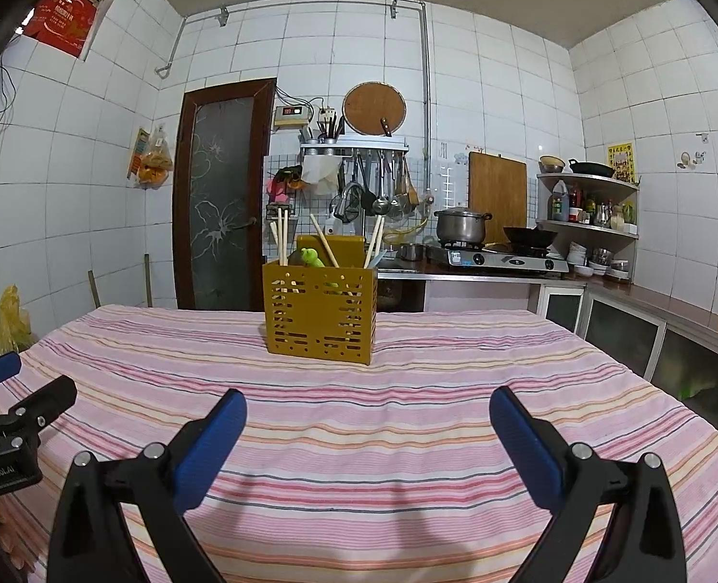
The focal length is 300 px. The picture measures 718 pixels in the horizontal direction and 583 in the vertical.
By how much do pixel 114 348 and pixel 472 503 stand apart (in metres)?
0.531

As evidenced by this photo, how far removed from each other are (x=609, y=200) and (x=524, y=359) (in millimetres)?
1845

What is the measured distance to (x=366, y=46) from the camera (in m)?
1.425

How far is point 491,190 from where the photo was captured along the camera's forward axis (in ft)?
5.424

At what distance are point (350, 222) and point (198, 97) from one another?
1368 millimetres

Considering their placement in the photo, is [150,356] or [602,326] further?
[602,326]

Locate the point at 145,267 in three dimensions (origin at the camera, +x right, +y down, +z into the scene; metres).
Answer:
(-1.441, -0.173, 1.614)

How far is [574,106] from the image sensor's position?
61.03 inches

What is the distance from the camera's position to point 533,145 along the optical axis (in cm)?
161.9

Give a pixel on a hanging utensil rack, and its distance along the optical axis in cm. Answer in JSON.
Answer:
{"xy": [365, 178], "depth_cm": 155.9}

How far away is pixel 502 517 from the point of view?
0.140 meters

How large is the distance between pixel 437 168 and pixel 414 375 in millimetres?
1576

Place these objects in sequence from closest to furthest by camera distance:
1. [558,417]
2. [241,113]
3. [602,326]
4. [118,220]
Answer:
[558,417], [602,326], [118,220], [241,113]

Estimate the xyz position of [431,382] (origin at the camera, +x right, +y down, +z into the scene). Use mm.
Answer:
(86, 108, 333)

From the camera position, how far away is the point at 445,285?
120.9cm

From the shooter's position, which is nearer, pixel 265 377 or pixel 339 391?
pixel 339 391

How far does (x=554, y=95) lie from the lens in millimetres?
1532

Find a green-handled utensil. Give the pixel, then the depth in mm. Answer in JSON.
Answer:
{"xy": [313, 257], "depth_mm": 377}

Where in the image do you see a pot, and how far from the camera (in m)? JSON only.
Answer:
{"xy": [461, 223], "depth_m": 1.304}

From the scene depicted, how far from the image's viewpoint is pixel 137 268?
5.043 ft
